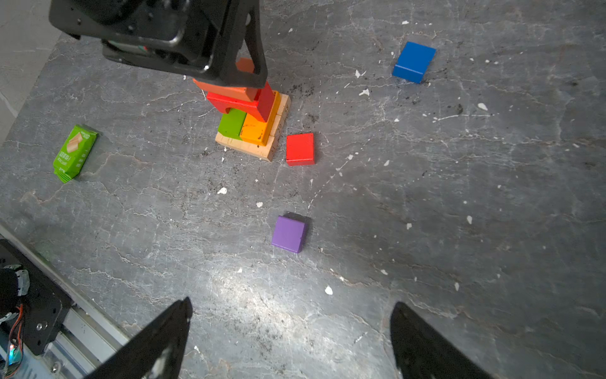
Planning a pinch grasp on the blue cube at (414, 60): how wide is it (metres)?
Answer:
About 0.030 metres.
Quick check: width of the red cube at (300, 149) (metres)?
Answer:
About 0.031 metres.
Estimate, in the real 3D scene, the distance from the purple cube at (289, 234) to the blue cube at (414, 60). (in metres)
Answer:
About 0.209 metres.
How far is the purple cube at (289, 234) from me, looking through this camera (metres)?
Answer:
About 0.216 metres.
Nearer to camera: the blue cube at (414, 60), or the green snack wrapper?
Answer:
The blue cube.
